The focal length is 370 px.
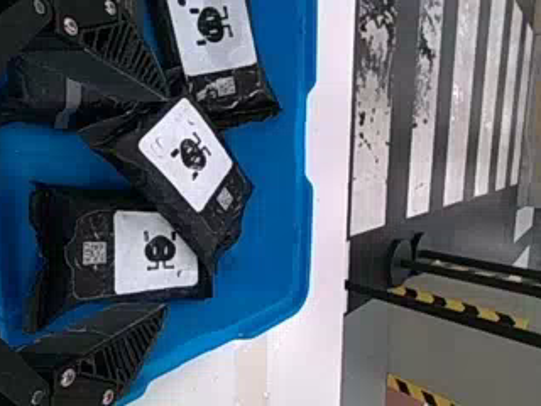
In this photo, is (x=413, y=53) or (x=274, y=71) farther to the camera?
(x=413, y=53)

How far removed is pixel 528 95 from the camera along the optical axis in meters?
5.204

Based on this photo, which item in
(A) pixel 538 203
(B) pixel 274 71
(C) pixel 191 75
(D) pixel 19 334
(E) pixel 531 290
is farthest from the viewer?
(A) pixel 538 203

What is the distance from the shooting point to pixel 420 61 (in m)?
2.341

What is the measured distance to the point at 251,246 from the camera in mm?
351

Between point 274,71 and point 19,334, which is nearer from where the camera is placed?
point 19,334

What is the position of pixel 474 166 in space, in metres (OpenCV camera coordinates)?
(2.058, -0.368, 3.528)

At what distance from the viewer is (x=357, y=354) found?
85.38 inches

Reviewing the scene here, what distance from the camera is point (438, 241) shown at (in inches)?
119.23

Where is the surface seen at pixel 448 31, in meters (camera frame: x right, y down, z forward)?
(1.349, -1.302, 2.645)

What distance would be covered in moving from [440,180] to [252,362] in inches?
113.14

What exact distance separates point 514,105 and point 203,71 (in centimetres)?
562.9

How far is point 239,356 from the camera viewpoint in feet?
1.281

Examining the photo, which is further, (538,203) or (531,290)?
(538,203)

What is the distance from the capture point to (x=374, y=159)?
6.730ft

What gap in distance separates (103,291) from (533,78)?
22.372 ft

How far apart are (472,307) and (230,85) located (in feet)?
7.637

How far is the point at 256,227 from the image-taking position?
13.65 inches

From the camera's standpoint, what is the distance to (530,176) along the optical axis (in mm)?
5762

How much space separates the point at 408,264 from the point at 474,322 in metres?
0.989

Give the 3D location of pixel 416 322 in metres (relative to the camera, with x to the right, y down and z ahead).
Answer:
(0.957, 0.781, 2.317)

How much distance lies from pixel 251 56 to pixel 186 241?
6.03 inches

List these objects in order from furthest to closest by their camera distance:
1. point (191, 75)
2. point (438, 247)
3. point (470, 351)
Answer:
point (438, 247), point (470, 351), point (191, 75)
